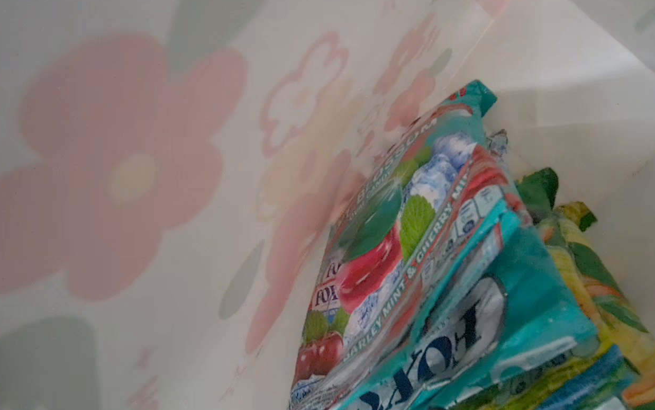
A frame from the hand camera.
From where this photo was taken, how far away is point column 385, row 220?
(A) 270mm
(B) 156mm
B
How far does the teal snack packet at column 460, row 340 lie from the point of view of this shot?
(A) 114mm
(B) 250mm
A
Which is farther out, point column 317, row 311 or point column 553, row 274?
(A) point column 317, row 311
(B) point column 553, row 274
A
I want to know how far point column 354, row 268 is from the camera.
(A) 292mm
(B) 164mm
B
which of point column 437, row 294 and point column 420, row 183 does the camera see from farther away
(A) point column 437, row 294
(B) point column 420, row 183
B
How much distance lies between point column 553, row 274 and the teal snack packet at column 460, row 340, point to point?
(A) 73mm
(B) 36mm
B
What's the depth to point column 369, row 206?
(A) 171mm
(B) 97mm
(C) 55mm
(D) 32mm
A
